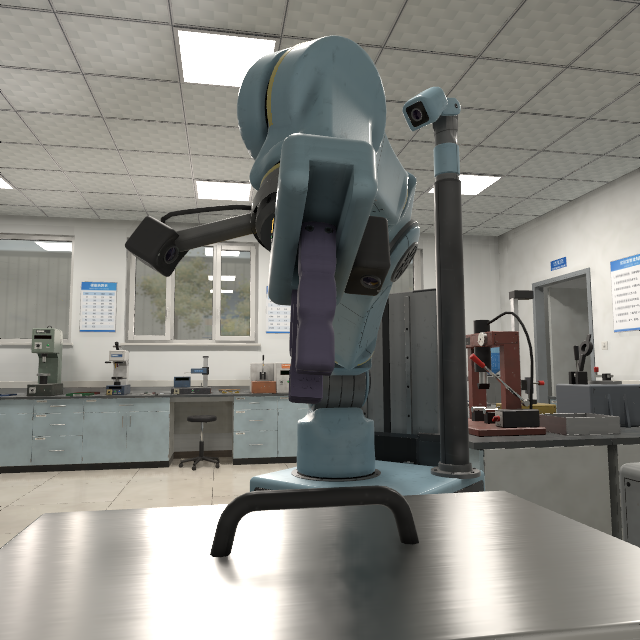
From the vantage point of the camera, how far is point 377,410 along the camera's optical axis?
3.842ft

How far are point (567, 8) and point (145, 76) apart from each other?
2.51 meters

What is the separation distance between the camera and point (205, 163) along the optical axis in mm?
4935

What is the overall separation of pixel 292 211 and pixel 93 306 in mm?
6906

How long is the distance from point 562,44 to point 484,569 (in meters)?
3.67

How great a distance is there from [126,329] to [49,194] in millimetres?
1804

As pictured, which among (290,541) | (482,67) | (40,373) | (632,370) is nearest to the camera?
(290,541)

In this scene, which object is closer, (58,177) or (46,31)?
(46,31)

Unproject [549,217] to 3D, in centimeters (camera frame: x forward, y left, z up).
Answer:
(646.9, -274.8, 122.7)

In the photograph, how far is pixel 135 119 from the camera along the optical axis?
4.06m

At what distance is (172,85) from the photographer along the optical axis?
3587 millimetres

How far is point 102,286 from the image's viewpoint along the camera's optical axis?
21.720ft

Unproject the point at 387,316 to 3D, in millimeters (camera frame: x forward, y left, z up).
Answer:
(1169, -146, 8)

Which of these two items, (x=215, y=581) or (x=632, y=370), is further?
(x=632, y=370)

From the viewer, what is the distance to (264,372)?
255.76 inches

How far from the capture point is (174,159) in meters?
4.84

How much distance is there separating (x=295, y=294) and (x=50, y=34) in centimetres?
350.8

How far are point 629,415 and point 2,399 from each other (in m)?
5.75

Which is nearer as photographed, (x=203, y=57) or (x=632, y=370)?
(x=203, y=57)

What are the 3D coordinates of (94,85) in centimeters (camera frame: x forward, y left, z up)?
(358.2, 149.5, 155.5)

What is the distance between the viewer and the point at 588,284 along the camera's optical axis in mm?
5750

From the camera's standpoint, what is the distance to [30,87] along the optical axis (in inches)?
141.84

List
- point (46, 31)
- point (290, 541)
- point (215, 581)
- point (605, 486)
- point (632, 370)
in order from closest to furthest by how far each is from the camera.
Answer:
point (215, 581) < point (290, 541) < point (605, 486) < point (46, 31) < point (632, 370)
